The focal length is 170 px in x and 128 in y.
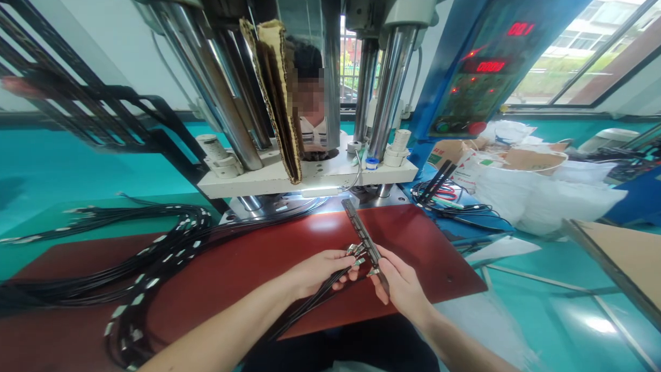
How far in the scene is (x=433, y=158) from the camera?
4.664 feet

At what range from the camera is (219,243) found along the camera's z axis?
384mm

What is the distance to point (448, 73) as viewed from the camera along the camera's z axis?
0.30 metres

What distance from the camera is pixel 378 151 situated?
0.38 meters

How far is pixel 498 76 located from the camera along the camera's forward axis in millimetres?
305

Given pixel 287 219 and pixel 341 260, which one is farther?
pixel 287 219

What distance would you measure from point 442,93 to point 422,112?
6.1 cm

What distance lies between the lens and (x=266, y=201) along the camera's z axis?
48.7cm

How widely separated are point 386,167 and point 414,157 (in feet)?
0.69

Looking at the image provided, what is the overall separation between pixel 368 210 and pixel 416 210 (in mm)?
129

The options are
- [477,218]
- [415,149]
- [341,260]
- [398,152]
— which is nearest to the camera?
[341,260]

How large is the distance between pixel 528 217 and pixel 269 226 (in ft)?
6.17

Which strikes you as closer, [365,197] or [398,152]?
[398,152]

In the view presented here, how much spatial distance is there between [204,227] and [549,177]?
1976 millimetres

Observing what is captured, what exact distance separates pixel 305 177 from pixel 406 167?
22.9 centimetres

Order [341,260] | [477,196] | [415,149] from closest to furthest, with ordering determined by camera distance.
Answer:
[341,260]
[415,149]
[477,196]

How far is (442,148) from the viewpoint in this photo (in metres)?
1.35

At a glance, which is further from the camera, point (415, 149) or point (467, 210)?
point (415, 149)

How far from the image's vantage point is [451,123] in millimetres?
385

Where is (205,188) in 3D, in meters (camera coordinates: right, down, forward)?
(-0.237, 0.006, 0.349)

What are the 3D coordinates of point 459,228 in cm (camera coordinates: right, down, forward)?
(31.2, 13.6, 37.7)

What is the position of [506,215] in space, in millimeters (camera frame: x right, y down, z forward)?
(1397, 307, 1202)

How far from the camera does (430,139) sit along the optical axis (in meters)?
0.43
